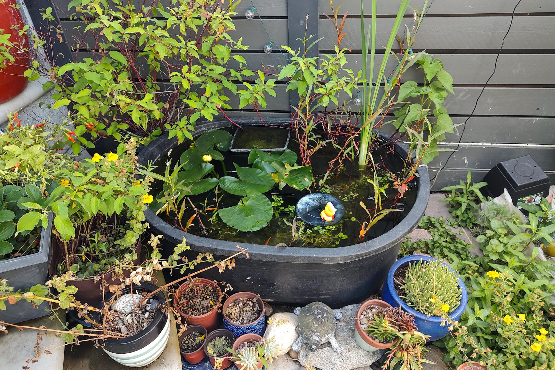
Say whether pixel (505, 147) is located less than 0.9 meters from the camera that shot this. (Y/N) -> N.
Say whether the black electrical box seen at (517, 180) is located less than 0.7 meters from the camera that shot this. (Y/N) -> N.
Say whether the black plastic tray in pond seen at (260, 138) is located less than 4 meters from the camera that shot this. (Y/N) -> Y.
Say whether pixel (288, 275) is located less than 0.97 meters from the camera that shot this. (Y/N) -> N.
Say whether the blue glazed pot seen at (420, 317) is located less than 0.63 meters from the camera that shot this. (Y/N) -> N.
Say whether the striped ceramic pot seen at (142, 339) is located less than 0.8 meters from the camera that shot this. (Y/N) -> N.
